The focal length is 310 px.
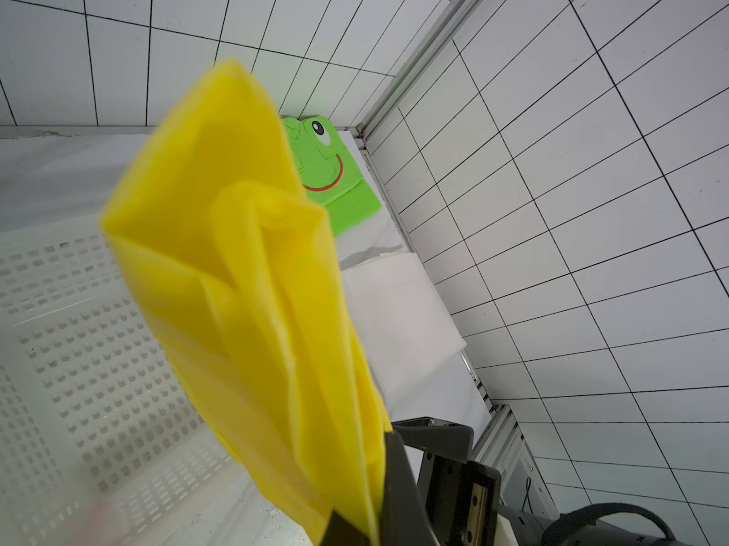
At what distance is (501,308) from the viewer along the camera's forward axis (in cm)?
67.5

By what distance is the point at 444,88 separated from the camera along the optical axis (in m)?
0.628

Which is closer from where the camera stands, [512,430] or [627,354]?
[627,354]

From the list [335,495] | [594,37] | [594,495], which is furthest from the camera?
[594,495]

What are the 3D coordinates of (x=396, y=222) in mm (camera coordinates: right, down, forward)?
(83, -118, 771)

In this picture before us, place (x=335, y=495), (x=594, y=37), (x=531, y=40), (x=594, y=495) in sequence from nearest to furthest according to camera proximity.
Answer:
(x=335, y=495)
(x=594, y=37)
(x=531, y=40)
(x=594, y=495)

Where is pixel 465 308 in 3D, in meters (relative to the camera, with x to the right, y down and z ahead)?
(0.243, 0.080, 0.733)

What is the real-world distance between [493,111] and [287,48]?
1.248 feet

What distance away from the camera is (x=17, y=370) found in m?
0.306

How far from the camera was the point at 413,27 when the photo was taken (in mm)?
576

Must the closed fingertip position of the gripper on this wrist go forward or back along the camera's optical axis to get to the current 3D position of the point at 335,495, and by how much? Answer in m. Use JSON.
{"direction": "back", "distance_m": 0.029}

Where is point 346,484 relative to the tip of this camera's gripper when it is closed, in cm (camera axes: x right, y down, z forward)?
(-0.5, -0.8, -2.9)

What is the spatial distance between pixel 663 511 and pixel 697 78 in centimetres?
70.0

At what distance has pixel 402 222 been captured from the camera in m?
0.787

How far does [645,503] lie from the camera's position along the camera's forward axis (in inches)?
23.04

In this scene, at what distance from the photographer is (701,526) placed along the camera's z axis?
0.535m

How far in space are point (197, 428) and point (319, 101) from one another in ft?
1.908

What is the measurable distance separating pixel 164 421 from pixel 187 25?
0.450m

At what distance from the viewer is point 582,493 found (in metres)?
0.668

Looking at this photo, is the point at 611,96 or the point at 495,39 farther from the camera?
the point at 495,39

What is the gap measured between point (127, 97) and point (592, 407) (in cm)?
92.3

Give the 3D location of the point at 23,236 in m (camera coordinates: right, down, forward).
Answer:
(-0.372, -0.038, 0.339)

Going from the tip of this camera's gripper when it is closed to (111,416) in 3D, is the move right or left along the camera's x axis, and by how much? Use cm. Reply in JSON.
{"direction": "left", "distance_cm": 27.5}

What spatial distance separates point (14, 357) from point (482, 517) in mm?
441

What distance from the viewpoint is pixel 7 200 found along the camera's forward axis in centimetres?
34.3

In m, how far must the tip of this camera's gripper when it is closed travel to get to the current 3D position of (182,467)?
0.343

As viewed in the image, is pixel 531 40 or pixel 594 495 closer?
pixel 531 40
